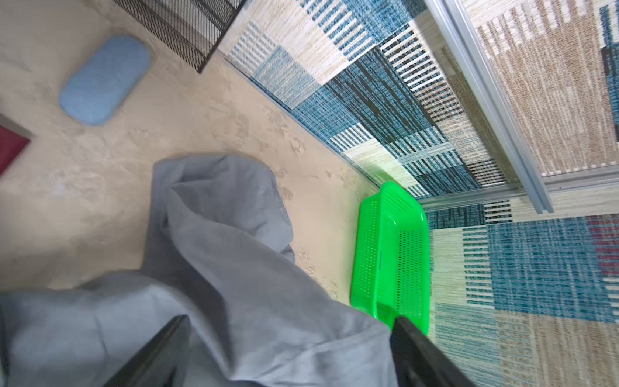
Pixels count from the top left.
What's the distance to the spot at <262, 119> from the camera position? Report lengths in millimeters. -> 569 mm.
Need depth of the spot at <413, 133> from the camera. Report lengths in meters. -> 0.660 m.
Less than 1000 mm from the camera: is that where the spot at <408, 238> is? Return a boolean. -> True
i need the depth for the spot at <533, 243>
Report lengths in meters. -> 0.670 m.
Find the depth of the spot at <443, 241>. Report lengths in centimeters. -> 82.6 cm.
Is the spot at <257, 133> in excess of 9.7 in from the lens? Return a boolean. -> True
